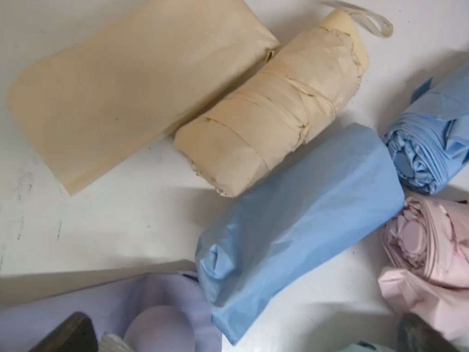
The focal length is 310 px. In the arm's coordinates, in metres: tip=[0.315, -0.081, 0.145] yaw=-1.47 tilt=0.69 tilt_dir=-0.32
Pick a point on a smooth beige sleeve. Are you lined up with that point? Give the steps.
Smooth beige sleeve: pixel (110, 94)
Going straight down, the gripper lands at: (197, 272)
Gap right in the image ~ -0.056 m
Gap up in the image ~ 0.110 m
Image right, in the arm's axes = (cos(yaw), sin(yaw)) = (cos(-1.47), sin(-1.47)) = (0.101, -0.995)
Image up, in the arm's axes = (-sin(yaw), cos(yaw)) = (0.995, 0.101)
Move = gap right * image right + gap up * image up = -0.056 * (0.101, -0.995) + 0.110 * (0.995, 0.101) = (0.104, 0.067) m
Goal = tip + move = (0.315, -0.081) + (0.104, 0.067) = (0.419, -0.014) m
Distance to move = sqrt(0.104**2 + 0.067**2) = 0.124 m
Lined up (within 0.02 m)? 0.124 >= 0.02, so no
